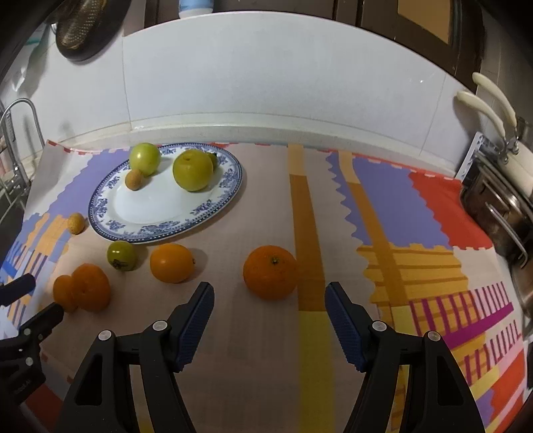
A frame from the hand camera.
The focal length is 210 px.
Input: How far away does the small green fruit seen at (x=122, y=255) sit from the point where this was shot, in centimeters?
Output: around 14.4cm
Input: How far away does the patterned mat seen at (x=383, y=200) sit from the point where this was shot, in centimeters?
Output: around 26.5cm
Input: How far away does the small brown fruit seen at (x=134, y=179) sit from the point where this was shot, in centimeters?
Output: around 22.2cm
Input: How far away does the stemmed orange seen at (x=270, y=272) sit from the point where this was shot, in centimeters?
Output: around 13.7cm
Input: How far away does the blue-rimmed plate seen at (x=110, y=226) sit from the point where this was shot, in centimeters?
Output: around 17.7cm
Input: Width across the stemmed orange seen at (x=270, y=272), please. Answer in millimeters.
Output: around 40mm
